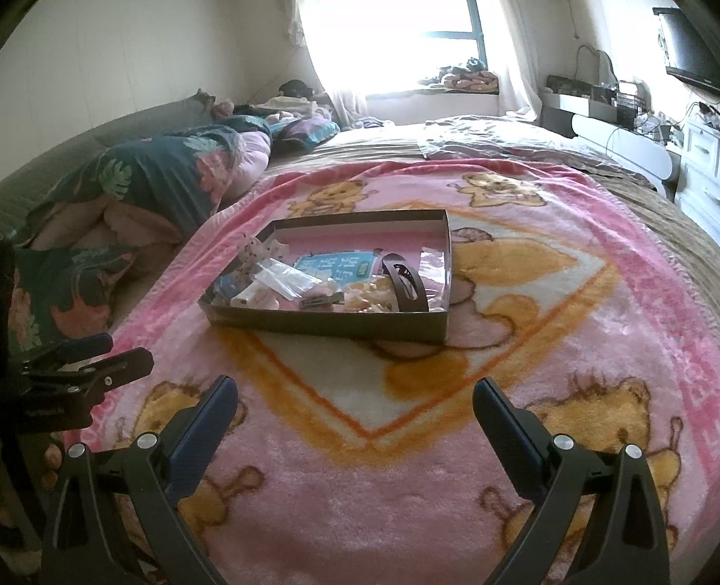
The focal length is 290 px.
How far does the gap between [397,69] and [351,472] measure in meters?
3.177

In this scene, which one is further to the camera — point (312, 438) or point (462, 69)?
point (462, 69)

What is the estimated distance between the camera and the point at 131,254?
49.7 cm

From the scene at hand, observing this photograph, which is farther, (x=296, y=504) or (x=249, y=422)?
(x=249, y=422)

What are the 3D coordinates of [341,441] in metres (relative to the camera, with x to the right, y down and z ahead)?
(-0.014, 0.112, 0.199)

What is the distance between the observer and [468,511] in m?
0.140

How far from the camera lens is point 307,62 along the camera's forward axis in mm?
2112

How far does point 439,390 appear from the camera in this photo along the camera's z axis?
0.742ft

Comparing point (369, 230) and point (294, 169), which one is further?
point (294, 169)

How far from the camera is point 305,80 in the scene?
2.232m

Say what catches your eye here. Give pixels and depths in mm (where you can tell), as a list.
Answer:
- blue card [334, 268]
- shallow dark cardboard box [329, 327]: 290 mm
- rumpled leaf-print duvet [158, 177]: 478 mm
- brown hair clip [405, 283]: 297 mm

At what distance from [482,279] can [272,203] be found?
0.557 m

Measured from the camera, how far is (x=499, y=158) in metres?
0.719

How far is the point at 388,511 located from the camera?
151 mm

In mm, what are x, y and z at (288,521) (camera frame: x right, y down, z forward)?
(-49, 159, 152)

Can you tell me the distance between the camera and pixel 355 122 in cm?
229.8

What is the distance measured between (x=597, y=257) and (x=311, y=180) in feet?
2.225

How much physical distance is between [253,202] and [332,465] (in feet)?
2.166
